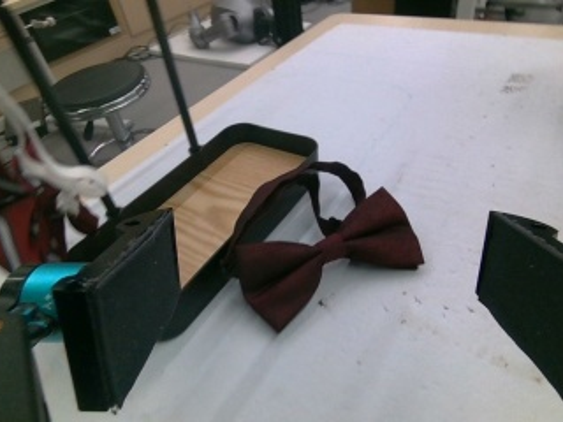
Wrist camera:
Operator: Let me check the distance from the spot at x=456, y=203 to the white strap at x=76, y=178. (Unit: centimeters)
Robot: Estimated: 26.0 centimeters.
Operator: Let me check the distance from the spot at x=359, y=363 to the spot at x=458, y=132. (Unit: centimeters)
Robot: Estimated: 25.1 centimeters.
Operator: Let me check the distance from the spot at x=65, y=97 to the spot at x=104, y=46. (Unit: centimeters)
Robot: Estimated: 162.8 centimeters.
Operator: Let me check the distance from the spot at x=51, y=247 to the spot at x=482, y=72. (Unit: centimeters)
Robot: Estimated: 46.6 centimeters.
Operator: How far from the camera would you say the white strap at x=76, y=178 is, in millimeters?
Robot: Close to 212 millimeters.
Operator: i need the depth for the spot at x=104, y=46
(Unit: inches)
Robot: The camera is 98.1 inches from the spot at x=104, y=46.
